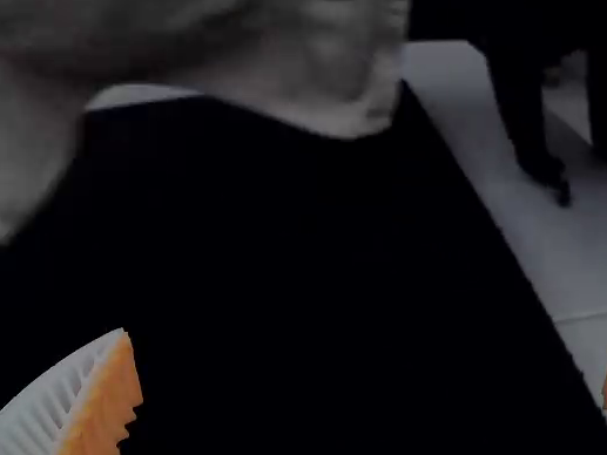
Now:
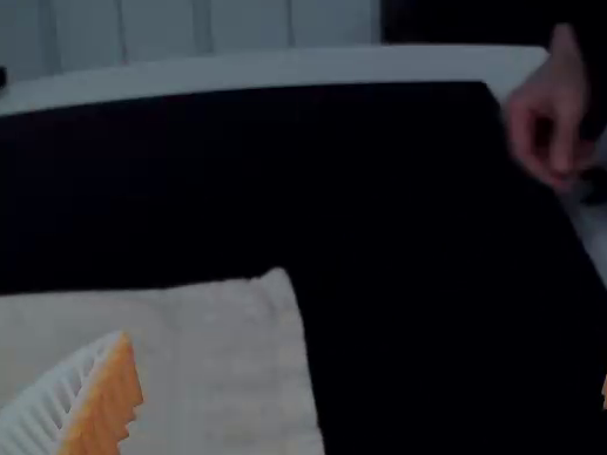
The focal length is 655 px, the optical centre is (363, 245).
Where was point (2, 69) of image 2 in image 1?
out of view
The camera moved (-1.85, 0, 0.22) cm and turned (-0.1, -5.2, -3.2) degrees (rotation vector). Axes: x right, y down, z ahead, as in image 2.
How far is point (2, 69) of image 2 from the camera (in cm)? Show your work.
Match in image 1: out of view, so can't triangulate
Depth: about 103.8 cm
